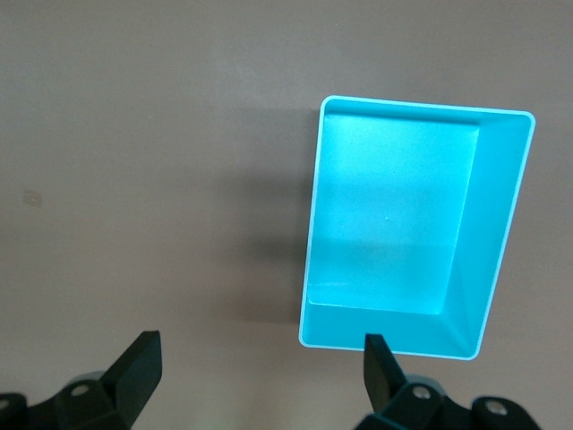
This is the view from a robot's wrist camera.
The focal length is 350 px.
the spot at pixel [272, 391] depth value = 24 in
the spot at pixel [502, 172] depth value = 17 in
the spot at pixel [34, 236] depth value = 21 in
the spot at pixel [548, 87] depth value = 19 in
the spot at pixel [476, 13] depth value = 18 in
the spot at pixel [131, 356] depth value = 5 in
